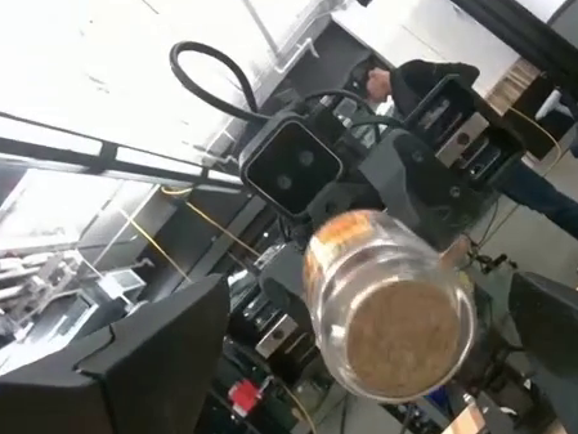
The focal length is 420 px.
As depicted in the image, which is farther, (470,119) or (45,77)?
(45,77)

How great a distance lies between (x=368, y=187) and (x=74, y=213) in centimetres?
395.0

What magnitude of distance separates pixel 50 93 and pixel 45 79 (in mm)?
117

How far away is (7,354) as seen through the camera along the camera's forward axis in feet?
12.04

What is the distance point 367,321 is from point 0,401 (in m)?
0.06

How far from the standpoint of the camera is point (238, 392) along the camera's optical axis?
4.18 meters

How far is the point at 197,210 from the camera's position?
4.60 meters

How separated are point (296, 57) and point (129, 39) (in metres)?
2.19

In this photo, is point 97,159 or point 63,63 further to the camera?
point 63,63

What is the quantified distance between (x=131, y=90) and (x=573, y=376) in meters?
3.57

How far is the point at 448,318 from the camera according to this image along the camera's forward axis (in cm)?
9.0

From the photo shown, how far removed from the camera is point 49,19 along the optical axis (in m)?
2.41

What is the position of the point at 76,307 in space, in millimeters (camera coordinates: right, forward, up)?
(-1986, 4169, -852)

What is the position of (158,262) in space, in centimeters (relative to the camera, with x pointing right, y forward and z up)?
(-140.5, 475.6, -49.5)

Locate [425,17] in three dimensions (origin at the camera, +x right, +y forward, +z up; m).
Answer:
(1.393, 4.110, 2.040)

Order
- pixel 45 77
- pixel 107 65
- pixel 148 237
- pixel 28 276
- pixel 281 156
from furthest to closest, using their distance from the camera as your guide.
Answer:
pixel 148 237 > pixel 28 276 > pixel 107 65 > pixel 45 77 > pixel 281 156

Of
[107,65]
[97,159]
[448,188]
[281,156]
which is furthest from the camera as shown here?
[107,65]

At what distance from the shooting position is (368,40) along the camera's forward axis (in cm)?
439.2

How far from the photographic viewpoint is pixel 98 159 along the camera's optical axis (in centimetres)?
221.0

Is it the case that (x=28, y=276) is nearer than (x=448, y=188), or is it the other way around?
(x=448, y=188)

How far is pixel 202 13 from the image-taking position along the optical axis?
3.36 metres

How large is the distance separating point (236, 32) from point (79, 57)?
1.56 meters

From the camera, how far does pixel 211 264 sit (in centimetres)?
456.1
